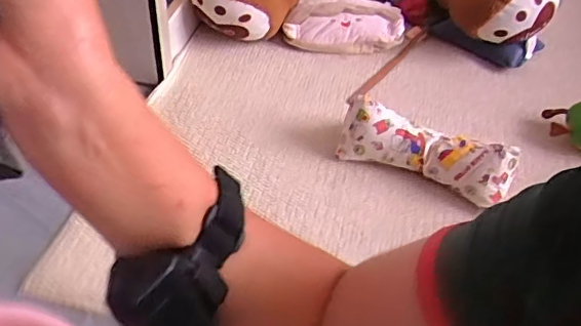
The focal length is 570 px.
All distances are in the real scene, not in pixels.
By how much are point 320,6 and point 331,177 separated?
0.59 metres

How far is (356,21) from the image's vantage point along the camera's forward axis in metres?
1.45

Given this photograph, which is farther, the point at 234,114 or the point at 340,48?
the point at 340,48

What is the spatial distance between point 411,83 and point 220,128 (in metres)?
0.49

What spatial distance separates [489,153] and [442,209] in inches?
5.09

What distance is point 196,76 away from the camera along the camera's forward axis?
4.250 feet

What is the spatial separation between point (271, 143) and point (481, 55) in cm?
70.5

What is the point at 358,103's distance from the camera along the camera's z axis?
1.09 metres

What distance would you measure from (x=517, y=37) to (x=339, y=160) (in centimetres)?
61.5

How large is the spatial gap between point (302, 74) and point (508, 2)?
52.2cm

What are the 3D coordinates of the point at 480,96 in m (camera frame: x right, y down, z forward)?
(0.454, -0.158, 1.370)

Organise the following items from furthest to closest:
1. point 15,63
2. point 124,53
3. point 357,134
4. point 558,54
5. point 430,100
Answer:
point 558,54, point 430,100, point 124,53, point 357,134, point 15,63

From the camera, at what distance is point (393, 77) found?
137.0 centimetres

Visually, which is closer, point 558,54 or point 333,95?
point 333,95

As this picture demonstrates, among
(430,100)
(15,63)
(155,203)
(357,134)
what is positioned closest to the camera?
(15,63)

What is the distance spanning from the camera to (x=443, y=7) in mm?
1588

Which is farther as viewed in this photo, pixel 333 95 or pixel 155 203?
pixel 333 95

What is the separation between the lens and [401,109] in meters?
1.31

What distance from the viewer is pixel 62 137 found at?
0.831 ft

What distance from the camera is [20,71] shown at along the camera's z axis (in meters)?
0.24

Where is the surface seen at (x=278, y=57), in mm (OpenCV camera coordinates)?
(-28, -254, 1387)

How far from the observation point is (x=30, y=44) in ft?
0.78

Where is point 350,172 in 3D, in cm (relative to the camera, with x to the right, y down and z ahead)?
(11.3, 1.8, 108.3)
